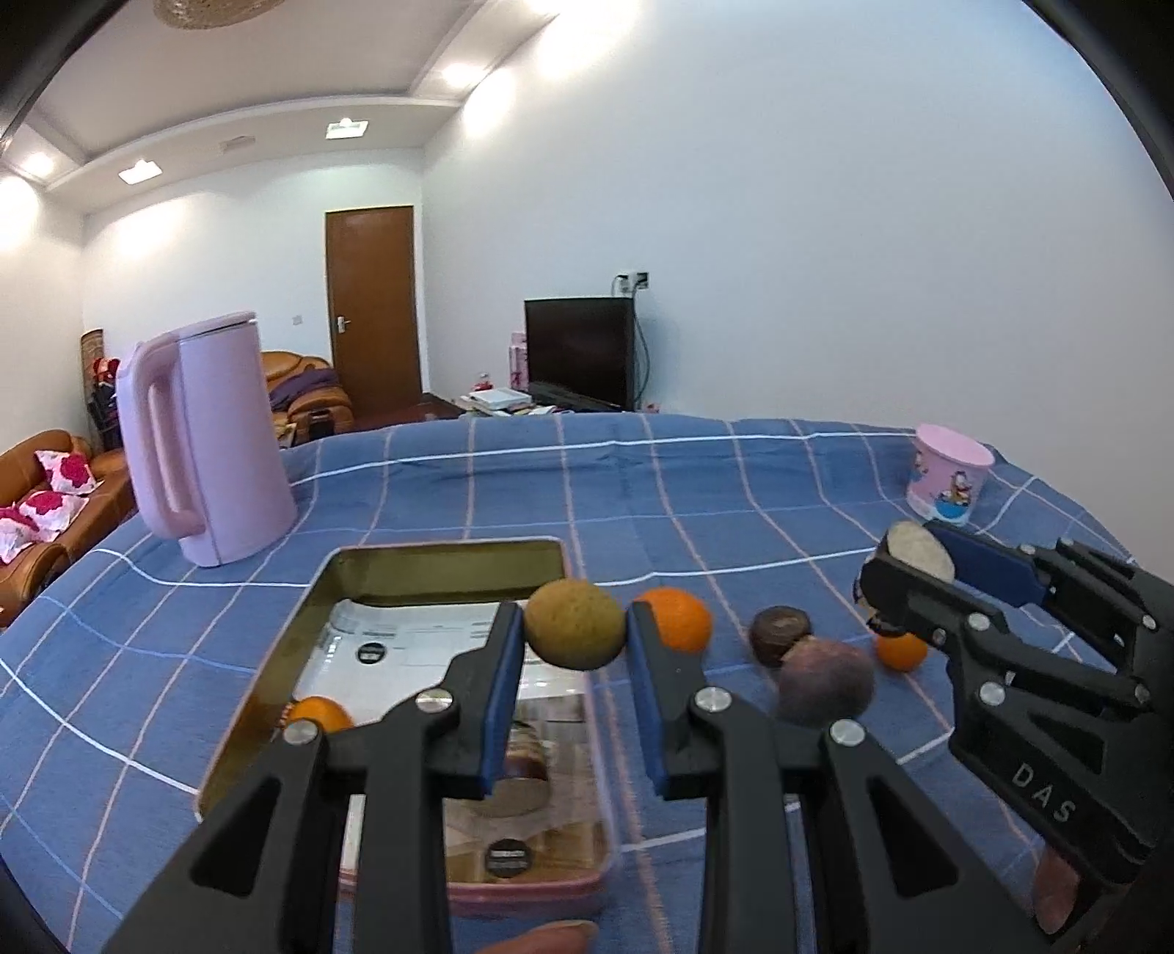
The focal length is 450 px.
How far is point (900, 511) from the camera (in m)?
0.389
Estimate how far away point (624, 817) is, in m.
0.148
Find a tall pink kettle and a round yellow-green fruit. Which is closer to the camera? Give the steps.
Tall pink kettle: at (210, 481), depth: about 28.7 cm
Round yellow-green fruit: at (577, 627), depth: about 10.7 cm
Comparison: 10.7 < 28.7
Closer to the camera: round yellow-green fruit
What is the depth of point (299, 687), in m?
0.188
